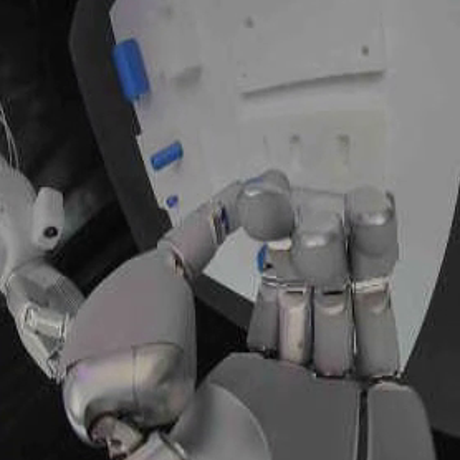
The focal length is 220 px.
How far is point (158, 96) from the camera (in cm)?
25.2
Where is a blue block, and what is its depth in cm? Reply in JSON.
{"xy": [128, 57], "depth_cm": 22.0}
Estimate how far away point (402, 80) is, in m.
0.097
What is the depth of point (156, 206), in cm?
40.9
